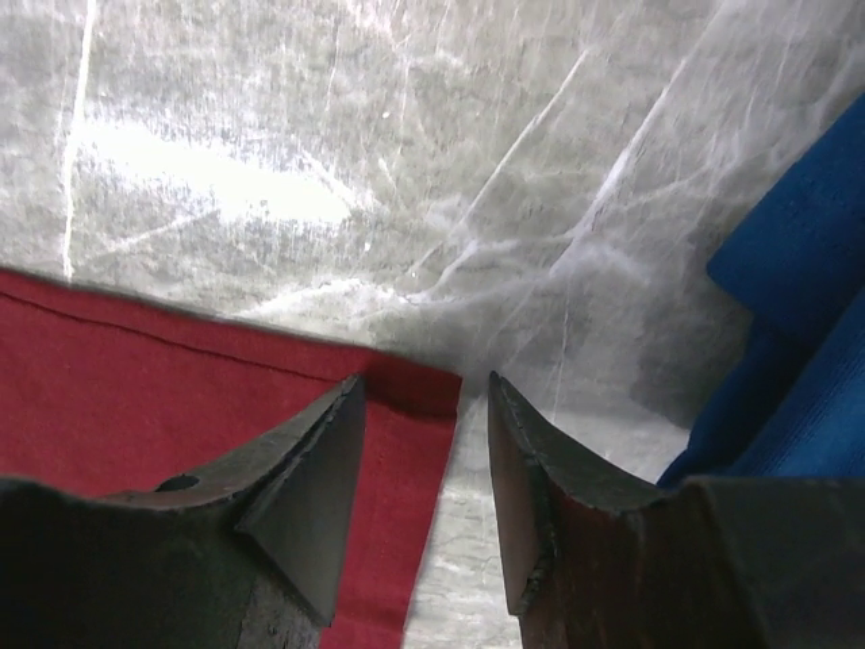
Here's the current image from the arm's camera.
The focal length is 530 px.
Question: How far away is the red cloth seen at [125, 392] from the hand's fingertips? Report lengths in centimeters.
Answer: Estimated at 10.1 centimeters.

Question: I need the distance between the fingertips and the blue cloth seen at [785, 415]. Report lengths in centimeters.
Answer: roughly 8.6 centimeters

